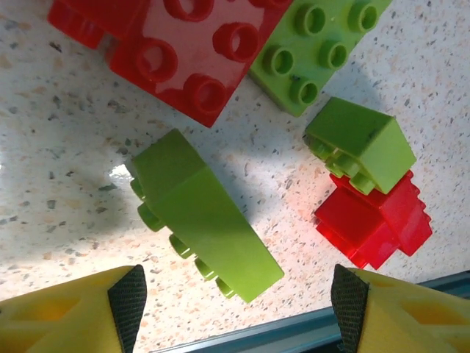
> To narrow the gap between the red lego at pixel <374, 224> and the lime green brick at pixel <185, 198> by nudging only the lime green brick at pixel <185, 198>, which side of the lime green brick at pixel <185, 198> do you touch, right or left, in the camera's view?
left
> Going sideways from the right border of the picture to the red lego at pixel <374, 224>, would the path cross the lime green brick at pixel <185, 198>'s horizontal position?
no
